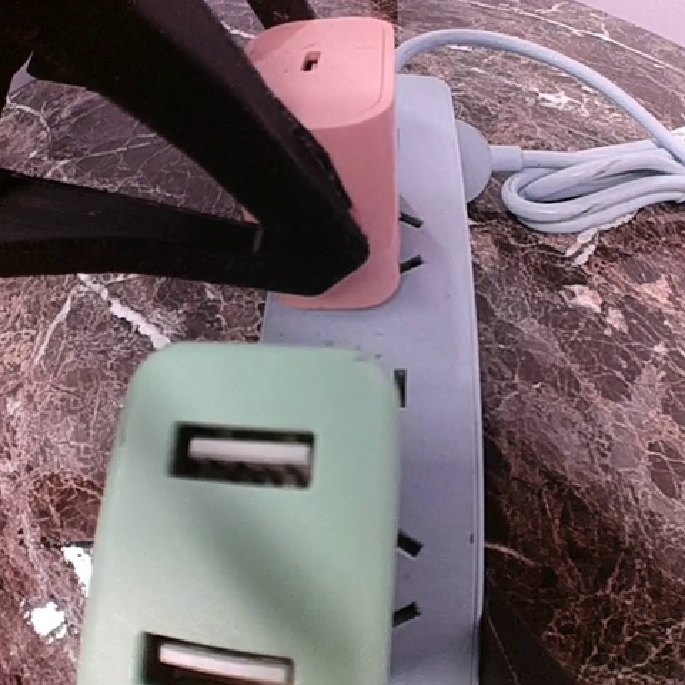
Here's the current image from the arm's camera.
Along the gripper's pointing direction, the strip at pixel (441, 371) lies ahead of the fingertips by 1.9 centimetres.
From the current fingertip position, the green USB plug at pixel (250, 528) is reached by moving 1.1 centimetres left, 4.9 centimetres up and 2.7 centimetres back.
My fingers reach the pink plug at pixel (336, 144) once I move 0.2 centimetres left, 8.4 centimetres up and 0.6 centimetres forward.
Viewed through the wrist-mounted camera, the strip at pixel (441, 371) is displaced vertically from the gripper's boresight by 4.3 centimetres up.
To line up with the strip at pixel (441, 371), the gripper must shift right.
